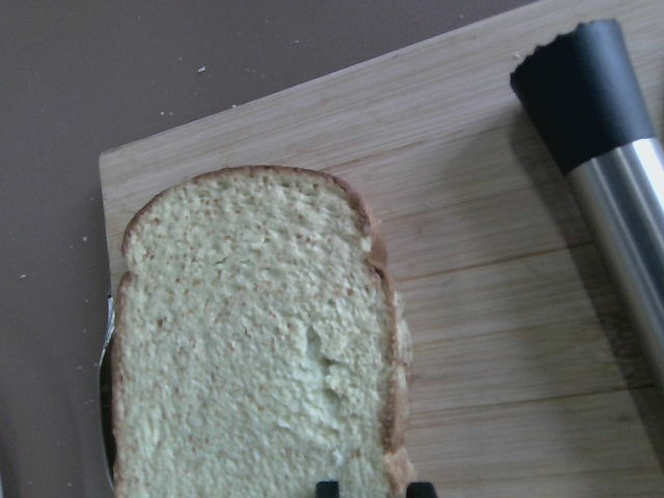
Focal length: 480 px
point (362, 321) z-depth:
6.2 inches
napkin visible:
no
